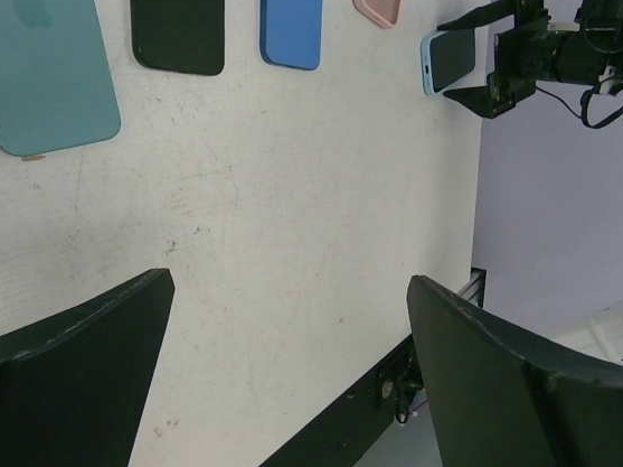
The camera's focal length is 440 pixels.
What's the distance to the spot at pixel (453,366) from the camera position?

Maybe 108 mm.

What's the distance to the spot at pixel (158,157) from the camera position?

Maybe 309 mm.

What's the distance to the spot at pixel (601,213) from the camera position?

Maybe 738 mm.

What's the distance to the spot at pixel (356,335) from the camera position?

Maybe 564 mm.

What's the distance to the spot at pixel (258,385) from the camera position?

Maybe 437 mm.

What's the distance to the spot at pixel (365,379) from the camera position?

Maybe 603 mm.

